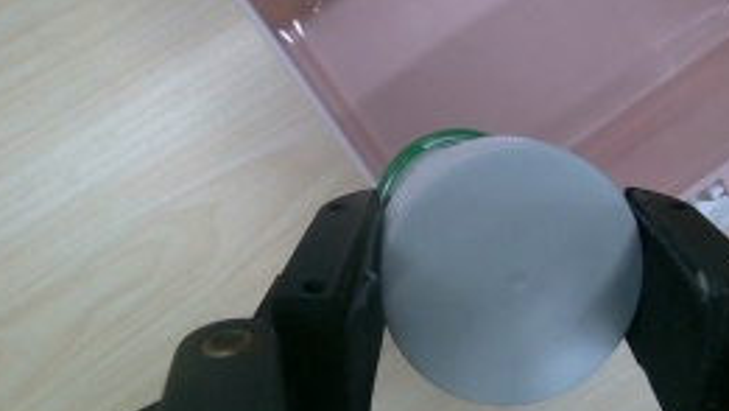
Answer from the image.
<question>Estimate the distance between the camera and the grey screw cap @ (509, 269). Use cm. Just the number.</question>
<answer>8.6</answer>
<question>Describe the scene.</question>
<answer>A black gripper holds a round item with a grey lid, and a bit of green shows behind the lid. Below it are a pale wood-grain surface and part of a pinkish, shiny tray or box.</answer>
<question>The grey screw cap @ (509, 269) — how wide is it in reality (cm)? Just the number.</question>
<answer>3.9</answer>
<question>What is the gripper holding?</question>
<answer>A round object with a grey lid</answer>
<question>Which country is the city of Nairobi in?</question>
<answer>Nairobi is in Kenya.</answer>
